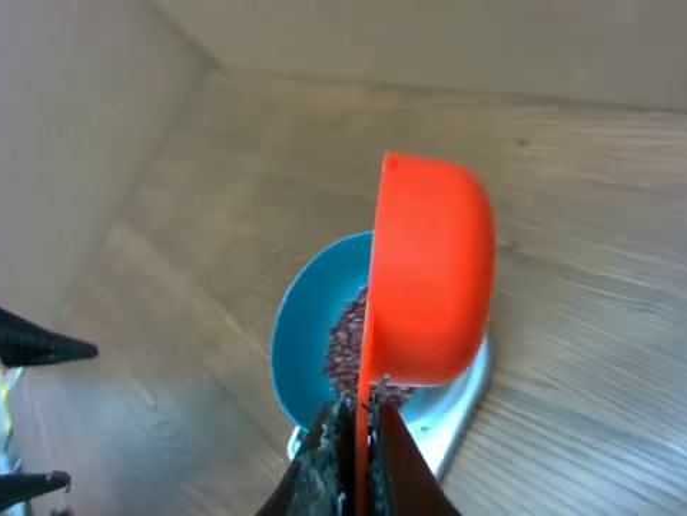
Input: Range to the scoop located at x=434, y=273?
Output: 0.098 m
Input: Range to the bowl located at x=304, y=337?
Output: 0.429 m
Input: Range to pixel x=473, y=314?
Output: 0.101 m
